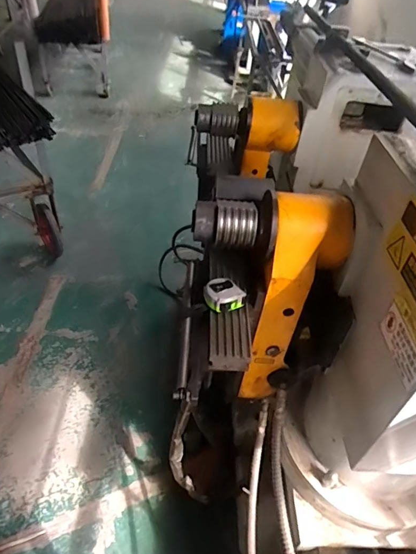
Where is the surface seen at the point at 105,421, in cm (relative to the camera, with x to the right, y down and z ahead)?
(-40.4, 57.4, 161.3)

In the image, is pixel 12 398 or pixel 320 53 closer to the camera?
pixel 320 53

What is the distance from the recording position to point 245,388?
872 mm

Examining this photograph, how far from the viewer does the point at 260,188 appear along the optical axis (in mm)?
728

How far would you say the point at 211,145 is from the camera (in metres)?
1.113

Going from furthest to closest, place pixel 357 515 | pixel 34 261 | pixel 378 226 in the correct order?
pixel 34 261 → pixel 357 515 → pixel 378 226

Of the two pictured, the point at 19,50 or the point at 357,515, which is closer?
the point at 357,515

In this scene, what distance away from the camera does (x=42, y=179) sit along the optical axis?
6.664 feet

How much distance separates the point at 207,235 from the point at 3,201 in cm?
153.7

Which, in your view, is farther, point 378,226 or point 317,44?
point 317,44

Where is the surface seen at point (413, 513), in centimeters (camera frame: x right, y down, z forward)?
(42.3, 48.8, 83.8)

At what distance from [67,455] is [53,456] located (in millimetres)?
48

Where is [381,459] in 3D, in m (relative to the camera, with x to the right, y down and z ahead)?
(0.266, 0.280, 0.622)

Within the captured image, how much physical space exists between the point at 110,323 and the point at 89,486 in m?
0.725

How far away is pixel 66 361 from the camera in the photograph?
176.1 cm

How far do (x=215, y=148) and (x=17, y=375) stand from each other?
1259 millimetres

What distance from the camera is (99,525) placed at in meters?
1.351

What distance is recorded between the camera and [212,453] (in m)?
1.431

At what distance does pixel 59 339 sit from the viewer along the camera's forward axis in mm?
1845

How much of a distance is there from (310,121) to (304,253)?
47.4 cm

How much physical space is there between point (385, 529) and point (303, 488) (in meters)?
0.173

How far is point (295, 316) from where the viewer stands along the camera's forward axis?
726 mm

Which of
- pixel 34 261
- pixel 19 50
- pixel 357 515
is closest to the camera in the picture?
pixel 357 515
